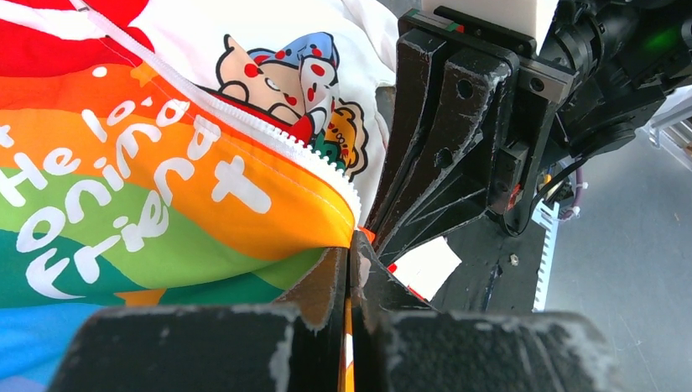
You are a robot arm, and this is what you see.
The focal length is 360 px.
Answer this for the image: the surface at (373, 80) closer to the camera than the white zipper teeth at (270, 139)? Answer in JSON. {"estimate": false}
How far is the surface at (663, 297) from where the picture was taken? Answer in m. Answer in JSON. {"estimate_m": 0.437}
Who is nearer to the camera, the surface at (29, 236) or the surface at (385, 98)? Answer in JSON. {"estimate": "surface at (29, 236)"}
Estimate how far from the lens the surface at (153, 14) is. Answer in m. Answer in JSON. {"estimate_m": 0.284}
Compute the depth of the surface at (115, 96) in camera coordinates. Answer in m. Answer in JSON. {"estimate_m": 0.219}
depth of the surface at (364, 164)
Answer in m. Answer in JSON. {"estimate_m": 0.318}
